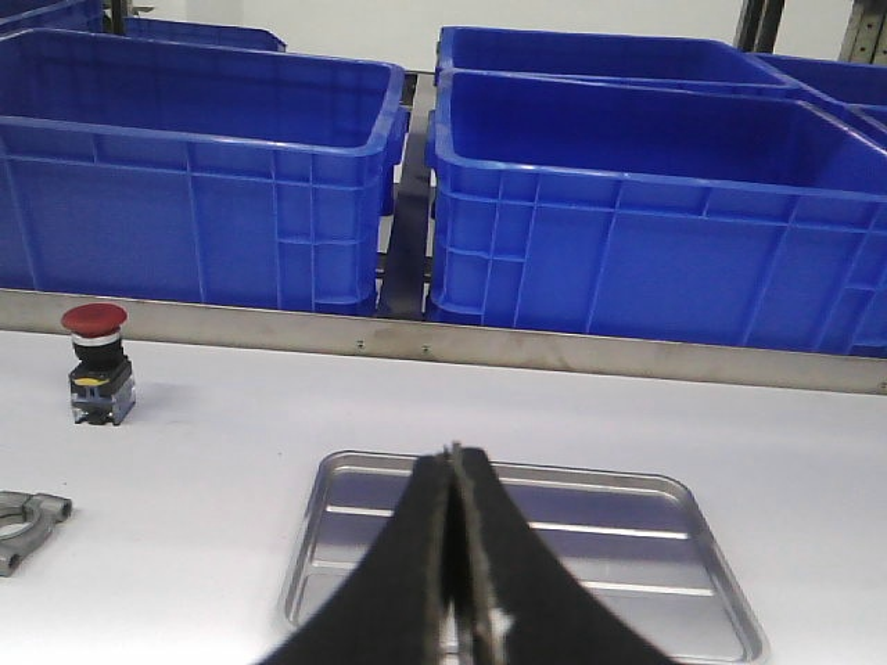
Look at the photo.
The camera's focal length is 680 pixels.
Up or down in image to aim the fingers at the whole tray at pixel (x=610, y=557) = Down.
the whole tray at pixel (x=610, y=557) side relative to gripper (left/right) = Right.
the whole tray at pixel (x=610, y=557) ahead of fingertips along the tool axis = 218 mm.
